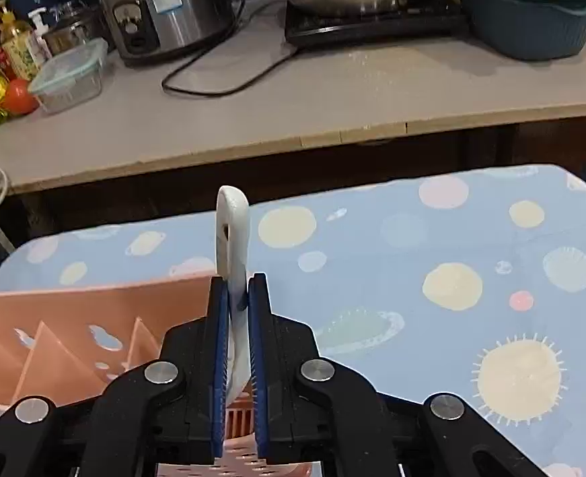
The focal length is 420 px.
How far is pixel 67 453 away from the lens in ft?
0.205

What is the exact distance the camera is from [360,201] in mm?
394

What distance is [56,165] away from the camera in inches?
19.77

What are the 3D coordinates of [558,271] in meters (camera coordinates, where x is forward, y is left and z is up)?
(0.288, -0.215, -0.033)

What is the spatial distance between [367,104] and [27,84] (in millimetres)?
653

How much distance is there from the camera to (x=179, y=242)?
40.4 centimetres

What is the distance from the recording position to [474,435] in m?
0.063

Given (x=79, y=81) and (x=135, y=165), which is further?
(x=79, y=81)

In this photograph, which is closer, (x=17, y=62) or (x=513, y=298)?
(x=513, y=298)

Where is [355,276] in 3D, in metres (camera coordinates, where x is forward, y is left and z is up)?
(0.333, -0.050, -0.031)

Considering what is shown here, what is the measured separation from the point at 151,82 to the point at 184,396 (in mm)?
664

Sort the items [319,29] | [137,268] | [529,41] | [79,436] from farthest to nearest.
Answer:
[319,29] > [529,41] > [137,268] > [79,436]

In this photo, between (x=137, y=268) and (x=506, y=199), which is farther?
(x=137, y=268)

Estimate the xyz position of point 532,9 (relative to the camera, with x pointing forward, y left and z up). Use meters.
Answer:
(0.397, -0.309, 0.266)

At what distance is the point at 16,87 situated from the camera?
0.647 m

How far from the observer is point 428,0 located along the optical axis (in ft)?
1.790

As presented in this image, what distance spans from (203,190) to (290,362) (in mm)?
468

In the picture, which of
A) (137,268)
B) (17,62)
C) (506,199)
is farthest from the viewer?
(17,62)

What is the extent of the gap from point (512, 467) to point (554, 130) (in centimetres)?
62.4

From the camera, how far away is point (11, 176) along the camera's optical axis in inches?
20.18

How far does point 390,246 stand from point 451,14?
1.319 ft

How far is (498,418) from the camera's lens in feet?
0.741

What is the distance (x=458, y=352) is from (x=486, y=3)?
0.440 meters
